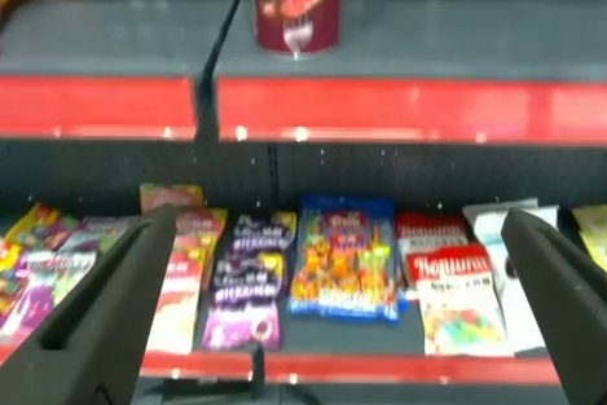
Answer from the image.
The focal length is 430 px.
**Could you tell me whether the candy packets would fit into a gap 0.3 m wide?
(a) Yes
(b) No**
(a)

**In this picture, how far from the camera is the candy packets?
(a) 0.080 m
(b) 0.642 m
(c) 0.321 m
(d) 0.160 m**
(b)

